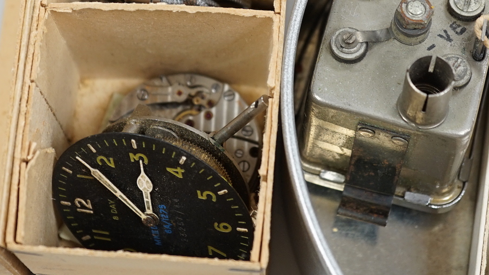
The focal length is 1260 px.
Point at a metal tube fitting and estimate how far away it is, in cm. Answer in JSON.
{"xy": [427, 92], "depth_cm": 34.1}
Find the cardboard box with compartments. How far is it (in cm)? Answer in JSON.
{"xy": [124, 36], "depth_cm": 37.7}
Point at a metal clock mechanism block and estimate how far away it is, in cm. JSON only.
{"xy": [399, 77], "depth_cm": 35.0}
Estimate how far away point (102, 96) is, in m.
0.404
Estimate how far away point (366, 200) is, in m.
0.366
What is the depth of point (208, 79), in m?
0.397
